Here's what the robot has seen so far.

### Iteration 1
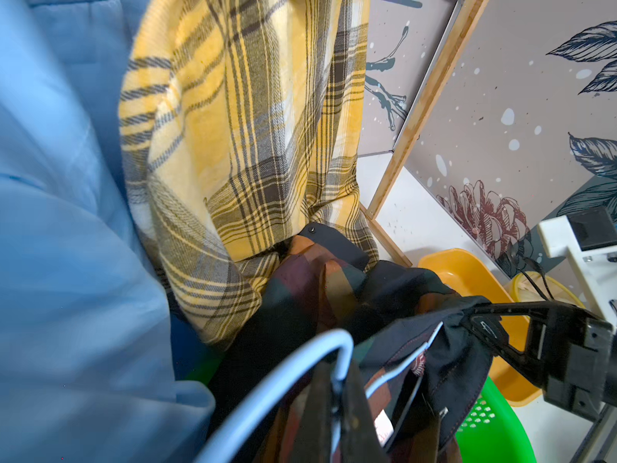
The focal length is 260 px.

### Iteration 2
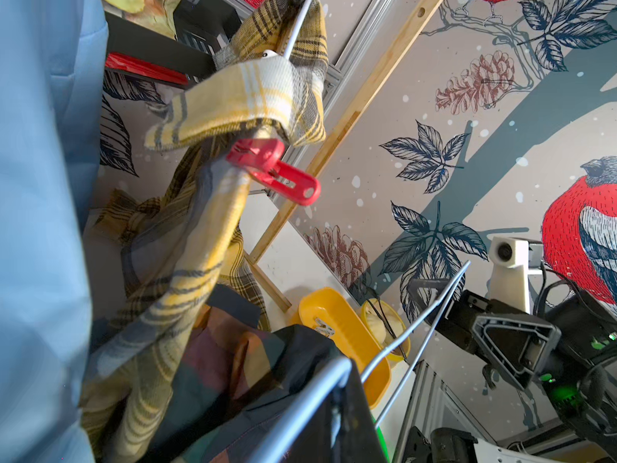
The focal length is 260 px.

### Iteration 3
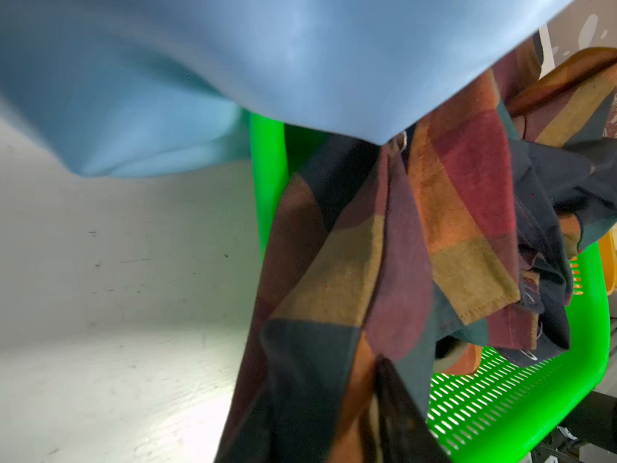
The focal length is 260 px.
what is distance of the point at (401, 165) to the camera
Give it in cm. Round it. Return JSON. {"value_cm": 10}
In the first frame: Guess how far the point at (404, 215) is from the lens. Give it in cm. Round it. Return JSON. {"value_cm": 64}
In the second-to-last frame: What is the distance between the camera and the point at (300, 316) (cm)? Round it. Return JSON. {"value_cm": 55}
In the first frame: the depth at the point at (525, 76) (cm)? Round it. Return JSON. {"value_cm": 51}
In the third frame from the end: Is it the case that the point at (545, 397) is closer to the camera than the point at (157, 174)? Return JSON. {"value": false}
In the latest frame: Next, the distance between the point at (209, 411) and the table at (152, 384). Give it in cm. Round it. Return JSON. {"value_cm": 4}
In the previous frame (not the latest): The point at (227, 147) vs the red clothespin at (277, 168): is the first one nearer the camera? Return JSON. {"value": false}
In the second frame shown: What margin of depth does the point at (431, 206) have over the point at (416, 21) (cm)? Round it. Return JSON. {"value_cm": 35}
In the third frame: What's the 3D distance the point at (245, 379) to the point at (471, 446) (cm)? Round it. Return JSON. {"value_cm": 17}
